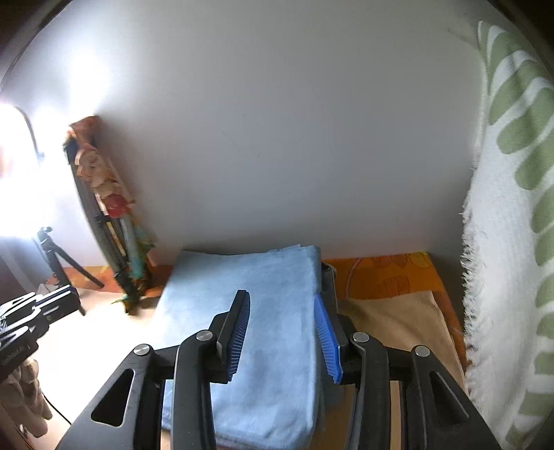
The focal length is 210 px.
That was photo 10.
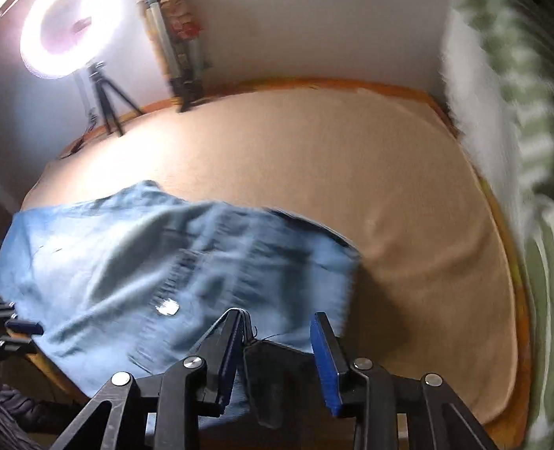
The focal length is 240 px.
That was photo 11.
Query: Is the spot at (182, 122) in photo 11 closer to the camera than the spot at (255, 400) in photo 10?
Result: No
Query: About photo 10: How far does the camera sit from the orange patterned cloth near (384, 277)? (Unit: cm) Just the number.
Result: 30.9
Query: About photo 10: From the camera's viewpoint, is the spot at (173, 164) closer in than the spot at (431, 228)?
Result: Yes
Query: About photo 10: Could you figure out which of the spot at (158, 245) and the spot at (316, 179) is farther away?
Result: spot at (158, 245)
